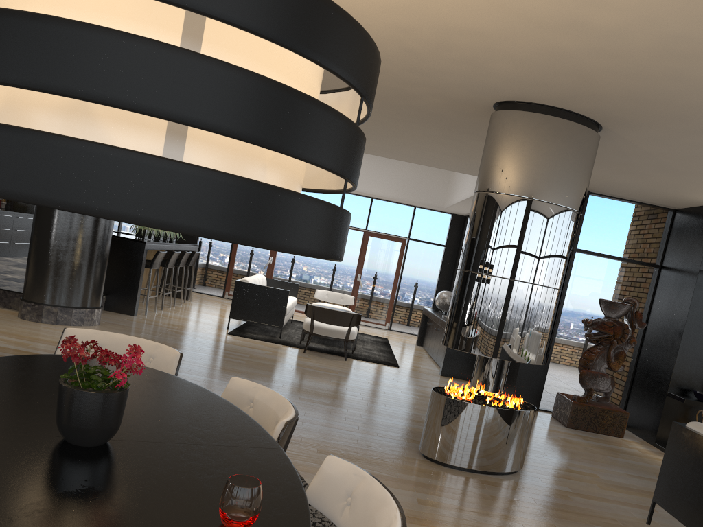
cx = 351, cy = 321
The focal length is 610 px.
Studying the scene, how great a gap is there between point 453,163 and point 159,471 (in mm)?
6289

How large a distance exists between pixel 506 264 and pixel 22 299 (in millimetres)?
5459

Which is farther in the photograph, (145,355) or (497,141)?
(497,141)

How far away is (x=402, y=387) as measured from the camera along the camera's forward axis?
731cm

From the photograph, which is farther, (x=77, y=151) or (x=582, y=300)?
(x=582, y=300)

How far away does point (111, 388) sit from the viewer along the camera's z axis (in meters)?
1.72

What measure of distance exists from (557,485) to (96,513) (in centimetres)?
410

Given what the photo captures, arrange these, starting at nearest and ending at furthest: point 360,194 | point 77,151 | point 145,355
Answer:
point 77,151
point 145,355
point 360,194

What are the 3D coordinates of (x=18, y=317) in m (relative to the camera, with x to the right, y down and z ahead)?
(-3.80, -0.05, 6.93)

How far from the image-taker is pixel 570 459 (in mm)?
5540

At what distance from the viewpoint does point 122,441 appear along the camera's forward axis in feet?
5.80

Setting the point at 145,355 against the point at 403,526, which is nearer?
the point at 403,526

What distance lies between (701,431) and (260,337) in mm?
6017

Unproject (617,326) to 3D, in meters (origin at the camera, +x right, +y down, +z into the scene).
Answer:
(3.03, 0.05, 6.91)

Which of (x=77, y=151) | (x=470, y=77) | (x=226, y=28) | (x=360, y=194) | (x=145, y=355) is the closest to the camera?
(x=77, y=151)

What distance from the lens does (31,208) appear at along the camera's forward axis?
1141 cm

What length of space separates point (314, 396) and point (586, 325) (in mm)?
3317

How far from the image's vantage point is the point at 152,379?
8.21 ft

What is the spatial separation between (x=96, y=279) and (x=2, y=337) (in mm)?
1515

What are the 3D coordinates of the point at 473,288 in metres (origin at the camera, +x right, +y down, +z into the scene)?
(0.90, -0.24, 4.47)

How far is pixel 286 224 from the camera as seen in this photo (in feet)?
2.08

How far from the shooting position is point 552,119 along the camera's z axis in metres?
4.29

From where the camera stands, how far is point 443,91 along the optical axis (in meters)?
4.45
